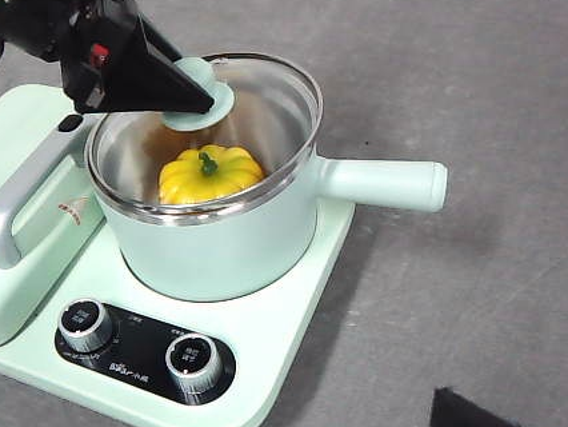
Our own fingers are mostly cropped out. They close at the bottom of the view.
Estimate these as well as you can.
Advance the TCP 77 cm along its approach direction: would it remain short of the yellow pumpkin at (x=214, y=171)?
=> No
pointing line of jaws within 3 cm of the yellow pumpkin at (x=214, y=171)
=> Yes
